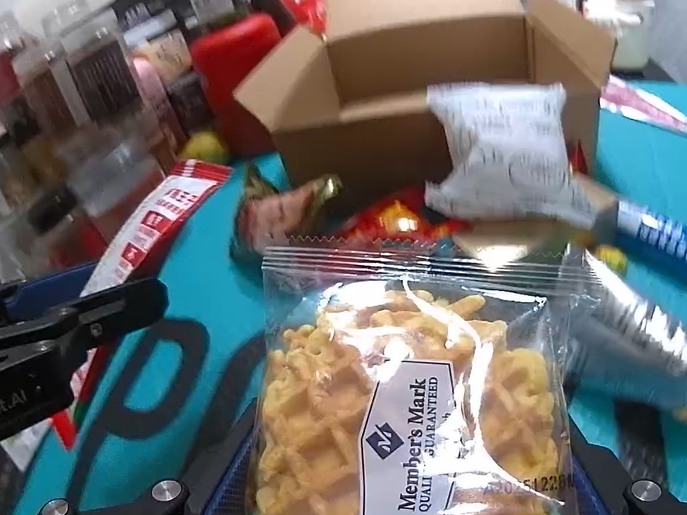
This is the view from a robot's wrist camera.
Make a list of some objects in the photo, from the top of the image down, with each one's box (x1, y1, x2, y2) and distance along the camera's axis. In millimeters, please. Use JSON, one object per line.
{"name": "glass spice jar", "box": [62, 10, 142, 125], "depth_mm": 256}
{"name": "white plastic packet", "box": [425, 84, 597, 229], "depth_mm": 195}
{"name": "glass spice jar", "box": [71, 137, 164, 243], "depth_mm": 275}
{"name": "red snack packet", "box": [569, 140, 590, 176], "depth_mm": 259}
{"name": "brown candy wrapper", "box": [231, 164, 342, 260], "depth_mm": 257}
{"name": "glass spice jar", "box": [26, 185, 106, 270], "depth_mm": 285}
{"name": "red snack packet", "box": [337, 187, 469, 242], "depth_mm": 258}

